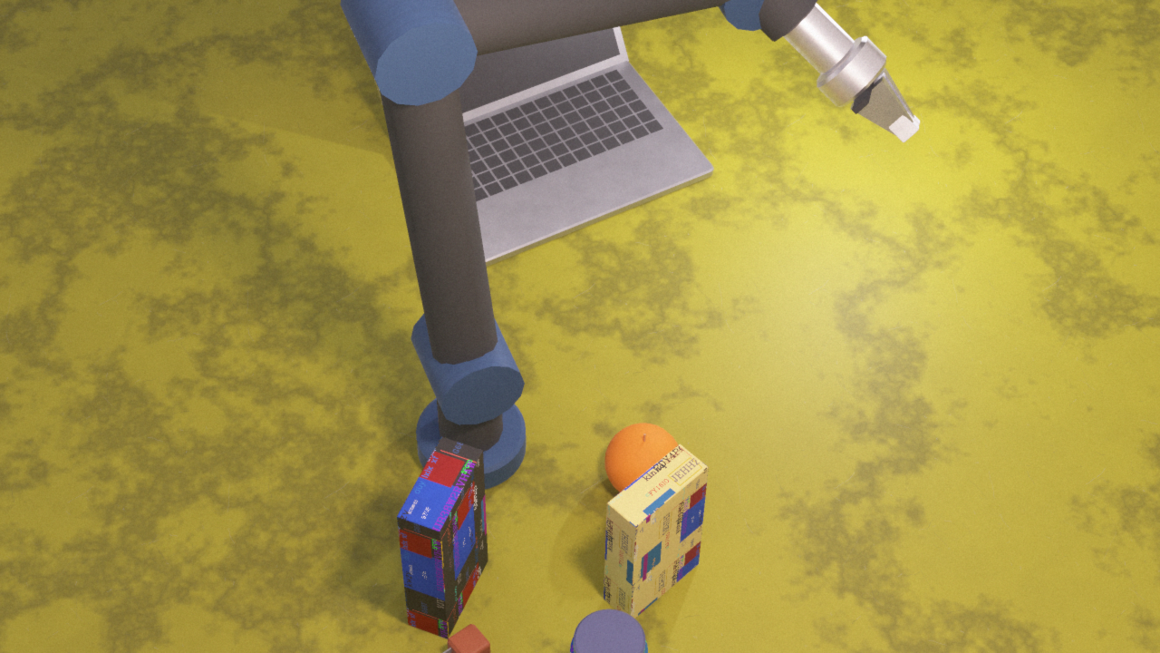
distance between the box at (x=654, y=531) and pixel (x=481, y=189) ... 0.6 m
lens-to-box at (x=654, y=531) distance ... 1.9 m
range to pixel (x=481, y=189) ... 2.3 m
